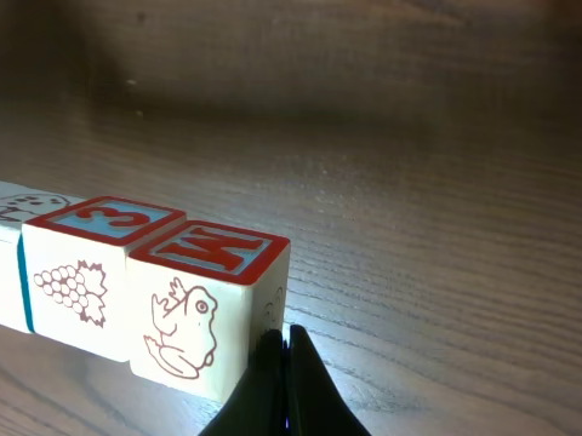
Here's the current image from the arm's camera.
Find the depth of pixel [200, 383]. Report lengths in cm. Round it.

8

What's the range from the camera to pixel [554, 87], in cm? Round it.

18

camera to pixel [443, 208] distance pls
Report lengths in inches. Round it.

7

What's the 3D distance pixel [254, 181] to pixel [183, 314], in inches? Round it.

5

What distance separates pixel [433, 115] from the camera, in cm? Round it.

19

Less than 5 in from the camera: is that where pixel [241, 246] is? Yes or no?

Yes.

